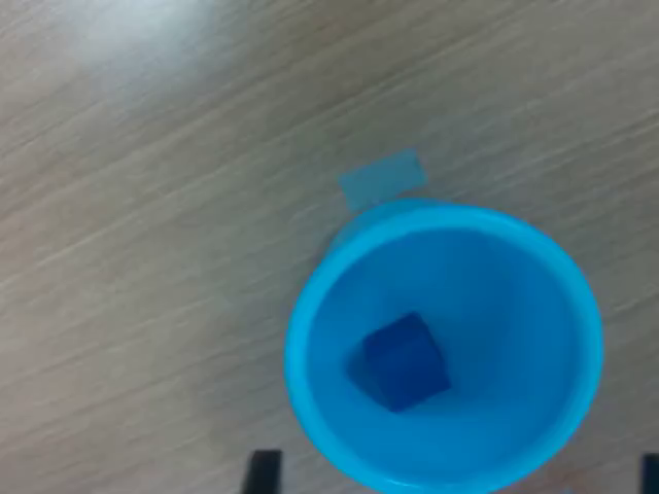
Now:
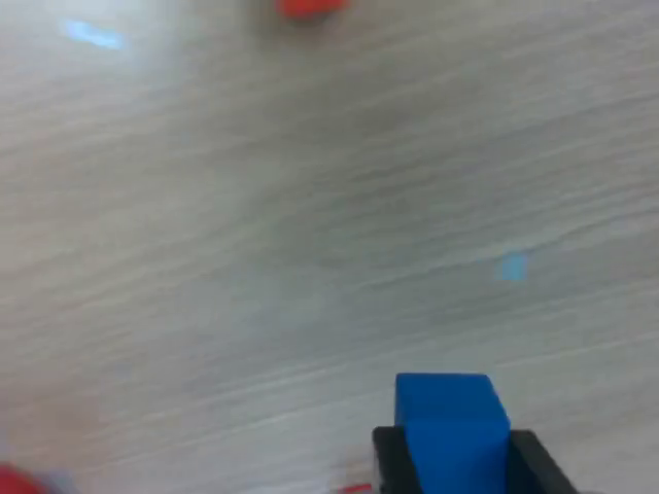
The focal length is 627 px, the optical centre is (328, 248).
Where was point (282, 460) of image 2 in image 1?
out of view
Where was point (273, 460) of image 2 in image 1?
out of view
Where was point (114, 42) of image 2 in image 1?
out of view
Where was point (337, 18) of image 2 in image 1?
out of view
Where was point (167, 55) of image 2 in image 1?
out of view
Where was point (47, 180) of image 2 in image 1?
out of view
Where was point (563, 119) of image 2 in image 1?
out of view
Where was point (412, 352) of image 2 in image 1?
out of view
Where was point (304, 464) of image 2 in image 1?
out of view
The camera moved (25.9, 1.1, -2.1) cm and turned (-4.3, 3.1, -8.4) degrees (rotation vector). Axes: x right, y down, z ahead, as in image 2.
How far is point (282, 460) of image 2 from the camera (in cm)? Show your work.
Match in image 1: out of view, so can't triangulate
Depth by eye: about 34.3 cm
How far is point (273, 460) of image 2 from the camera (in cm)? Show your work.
Match in image 1: out of view, so can't triangulate
Depth by eye: about 34.3 cm
